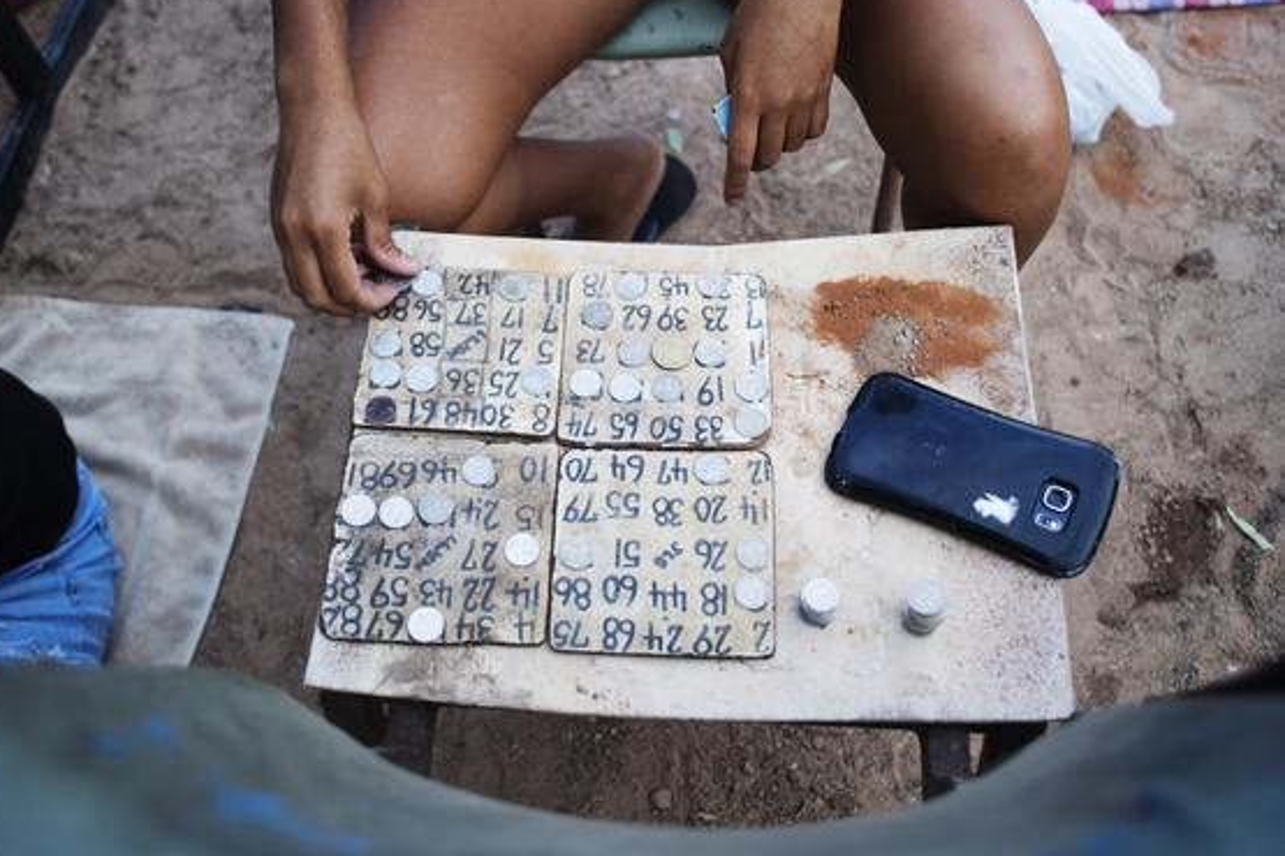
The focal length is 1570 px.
how wide the black smartphone at x=975, y=473 is, in meters? Reply in plain English.
The breadth of the black smartphone at x=975, y=473 is about 0.067 metres.

how far is it the white plastic bag at x=1087, y=56 to the white cloth at x=137, y=431
Give it in meters. Reply in plain English.
Taking depth into account, the white plastic bag at x=1087, y=56 and the white cloth at x=137, y=431 are 0.842 metres apart.

Estimate how far the wooden plank at x=813, y=528 lies from the black smartphone at x=975, y=473 in the physical scene. Give it in meters. Reply in plain English.
The wooden plank at x=813, y=528 lies at a distance from the black smartphone at x=975, y=473 of about 0.092 metres.

Length of the black smartphone at x=975, y=473, in meters? Reply in plain English.
The span of the black smartphone at x=975, y=473 along its longest direction is 0.152 metres.

